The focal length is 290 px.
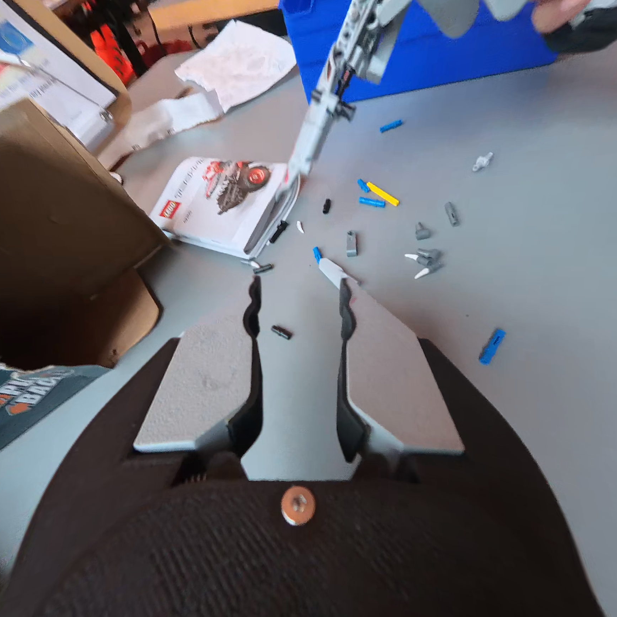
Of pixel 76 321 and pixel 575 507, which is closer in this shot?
pixel 575 507

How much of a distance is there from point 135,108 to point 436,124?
507 mm

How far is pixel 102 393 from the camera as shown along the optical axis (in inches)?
8.54

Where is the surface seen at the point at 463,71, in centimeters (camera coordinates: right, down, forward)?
(16.8, -25.9, 31.5)

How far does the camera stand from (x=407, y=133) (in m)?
0.30

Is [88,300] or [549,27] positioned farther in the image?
[88,300]

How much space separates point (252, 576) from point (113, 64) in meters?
2.21

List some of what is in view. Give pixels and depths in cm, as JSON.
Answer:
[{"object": "blue pin", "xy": [317, 254], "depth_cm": 23.6}, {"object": "instruction booklet", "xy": [219, 205], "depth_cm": 26.8}, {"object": "grey table", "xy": [564, 420], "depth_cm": 15.3}, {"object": "yellow axle", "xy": [383, 194], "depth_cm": 25.7}, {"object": "blue bin", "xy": [421, 66], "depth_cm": 31.1}, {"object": "small black pin", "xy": [281, 331], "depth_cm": 20.7}]

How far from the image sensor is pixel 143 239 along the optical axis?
0.27 m

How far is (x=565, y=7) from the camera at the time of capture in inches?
6.50

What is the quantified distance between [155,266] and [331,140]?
0.24m

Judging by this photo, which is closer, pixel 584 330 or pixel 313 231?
pixel 584 330

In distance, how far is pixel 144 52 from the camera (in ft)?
6.61

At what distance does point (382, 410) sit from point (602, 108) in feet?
1.20

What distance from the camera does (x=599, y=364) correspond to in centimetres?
16.2

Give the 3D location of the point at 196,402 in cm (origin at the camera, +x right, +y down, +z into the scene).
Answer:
(-2.9, 2.4, 7.2)

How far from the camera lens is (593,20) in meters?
0.17

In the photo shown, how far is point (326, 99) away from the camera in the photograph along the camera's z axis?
0.478 ft
